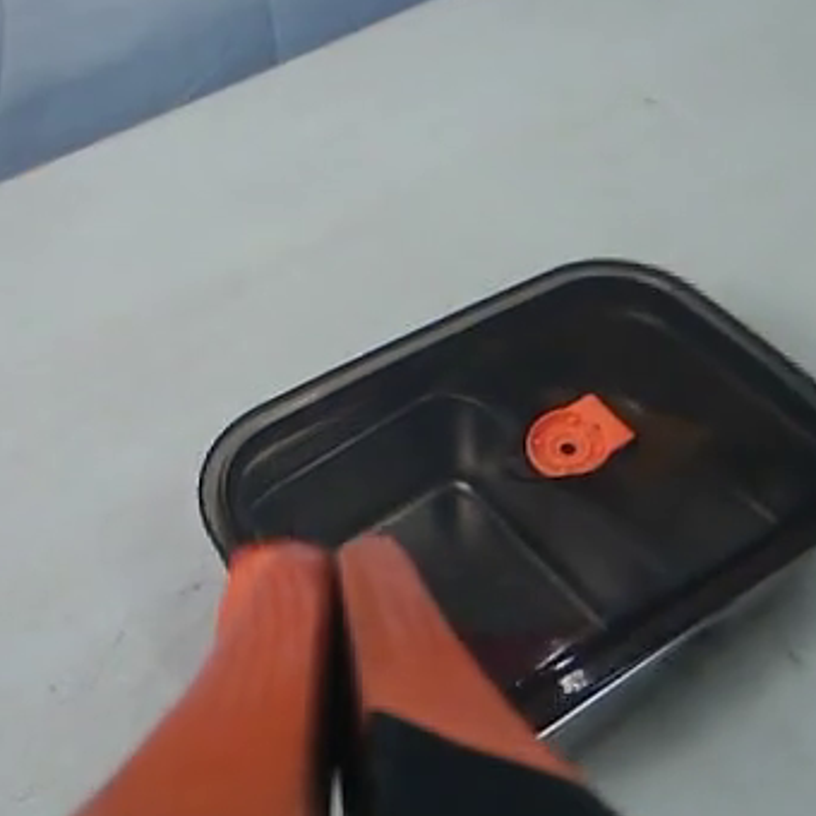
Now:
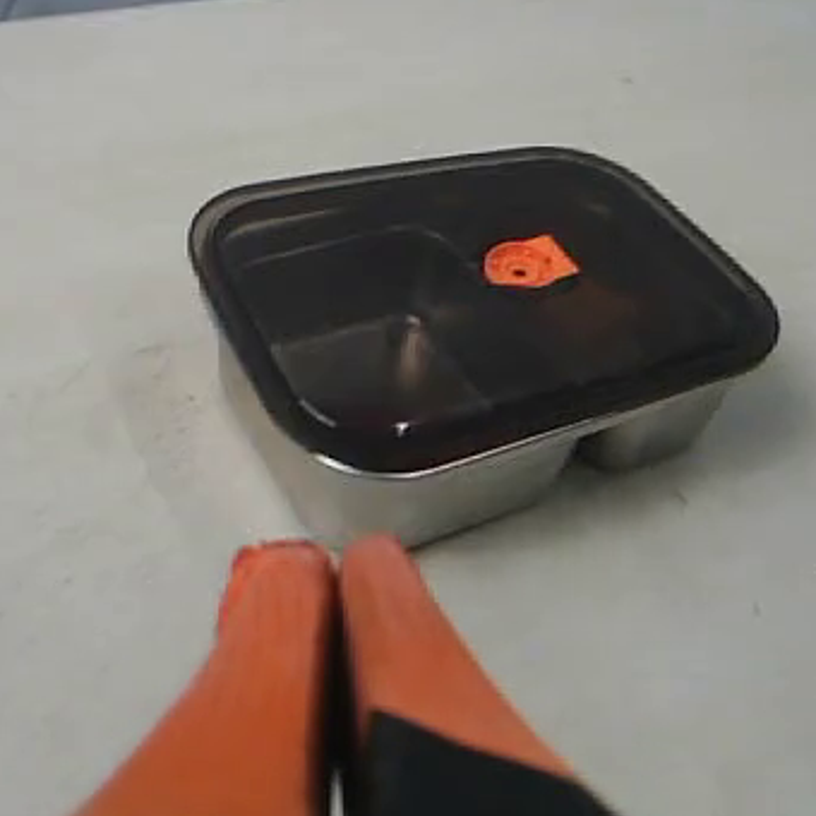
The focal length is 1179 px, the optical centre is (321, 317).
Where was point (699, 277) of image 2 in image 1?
[771, 415]
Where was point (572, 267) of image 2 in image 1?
[626, 433]
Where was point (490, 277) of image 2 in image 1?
[537, 464]
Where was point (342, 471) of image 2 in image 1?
hidden
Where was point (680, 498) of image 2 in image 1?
[796, 654]
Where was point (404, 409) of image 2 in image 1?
hidden
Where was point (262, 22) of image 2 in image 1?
[244, 120]
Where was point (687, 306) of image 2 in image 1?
[764, 460]
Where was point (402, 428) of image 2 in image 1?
hidden
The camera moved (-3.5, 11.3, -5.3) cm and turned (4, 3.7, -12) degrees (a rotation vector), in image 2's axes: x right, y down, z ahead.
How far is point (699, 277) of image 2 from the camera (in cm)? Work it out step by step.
In image 1: (771, 415)
Lens distortion: small
Corrected for the turn = (771, 415) rotated by (-4, -3.7, 12) degrees = (652, 578)
Shift in y = 578 - 277 = 301 px
Pixels from centre = 578 - 317 = 261 px
Depth = (focal length · move down - pixels from centre · move ahead) / shift = (1179 · 11.3 - 261 · (-5.3)) / 301 = (13322.7 - (-1383.3)) / 301 = 14706 / 301 = 48.9 cm
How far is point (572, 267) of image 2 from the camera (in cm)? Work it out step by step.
In image 1: (626, 433)
Lens distortion: small
Corrected for the turn = (626, 433) rotated by (-4, -3.7, 12) degrees = (510, 567)
Shift in y = 567 - 267 = 300 px
Pixels from centre = 567 - 317 = 250 px
Depth = (focal length · move down - pixels from centre · move ahead) / shift = (1179 · 11.3 - 250 · (-5.3)) / 300 = (13322.7 - (-1325)) / 300 = 14647.7 / 300 = 48.8 cm
